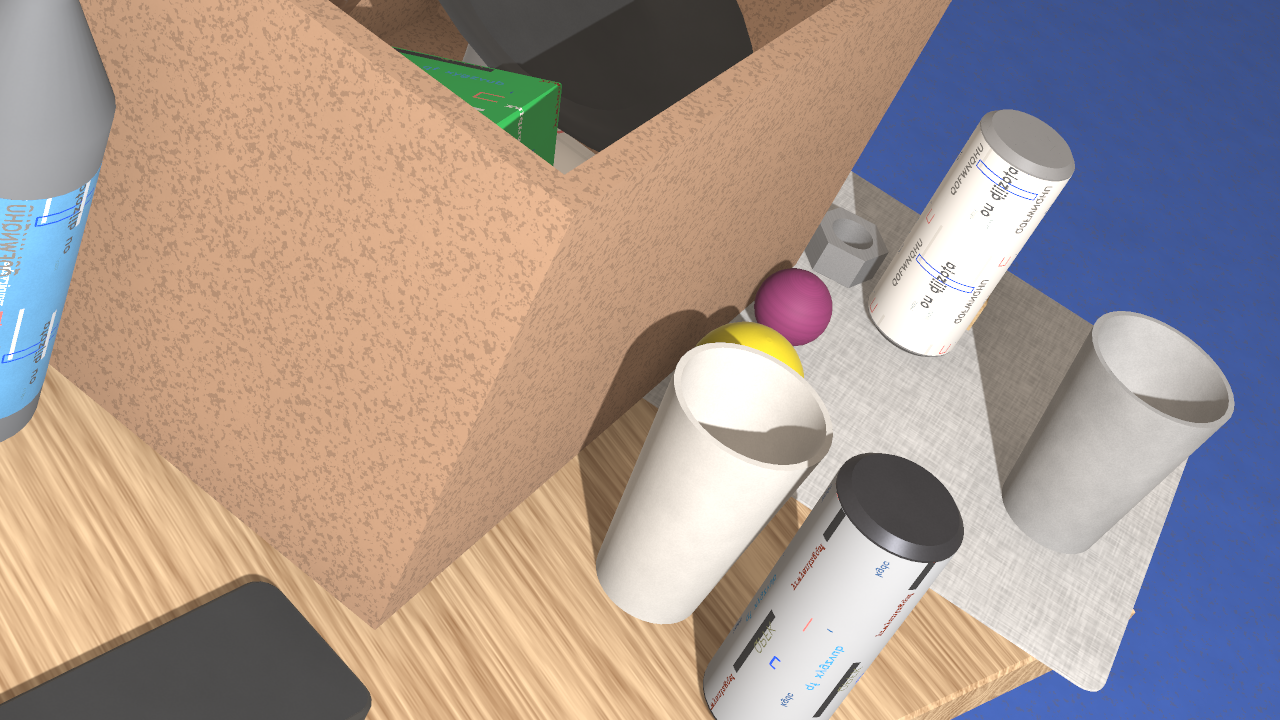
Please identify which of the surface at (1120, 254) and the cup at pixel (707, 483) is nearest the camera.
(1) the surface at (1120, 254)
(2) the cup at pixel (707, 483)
2

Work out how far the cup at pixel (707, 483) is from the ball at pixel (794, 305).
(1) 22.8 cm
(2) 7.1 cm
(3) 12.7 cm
1

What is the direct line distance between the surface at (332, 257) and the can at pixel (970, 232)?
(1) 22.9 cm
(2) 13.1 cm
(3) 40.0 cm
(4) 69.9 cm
3

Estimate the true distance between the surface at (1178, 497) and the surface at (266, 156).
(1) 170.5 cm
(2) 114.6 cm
1

